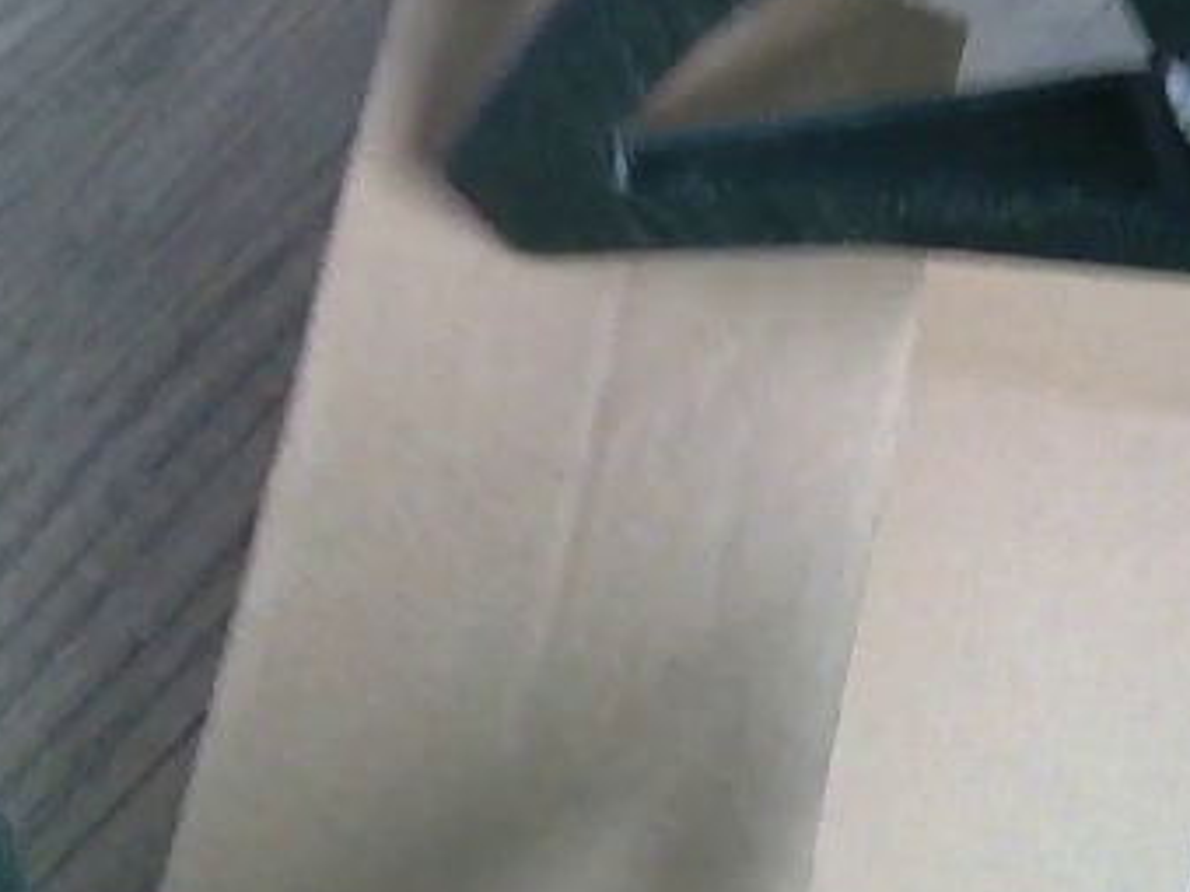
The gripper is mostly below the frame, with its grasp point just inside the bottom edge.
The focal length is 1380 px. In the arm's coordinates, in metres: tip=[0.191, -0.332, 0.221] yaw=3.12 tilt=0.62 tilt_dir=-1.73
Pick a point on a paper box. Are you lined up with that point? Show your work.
Paper box: at (757, 662)
Going straight down, the gripper lands at: (580, 822)
Offset right in the image: about 0.018 m
Offset up in the image: about 0.014 m
Image right, in the arm's axes = (cos(yaw), sin(yaw)) = (cos(3.12), sin(3.12)) = (-1.000, 0.022)
Image up, in the arm's axes = (-sin(yaw), cos(yaw)) = (-0.022, -1.000)
Move = offset right * image right + offset up * image up = 0.018 * (-1.000, 0.022) + 0.014 * (-0.022, -1.000) = (-0.018, -0.014) m
Goal = tip + move = (0.191, -0.332) + (-0.018, -0.014) = (0.173, -0.346) m
Length of the move = sqrt((-0.018)^2 + (-0.014)^2) = 0.023 m
Lined up (within 0.02 m)? 0.023 >= 0.02, so no
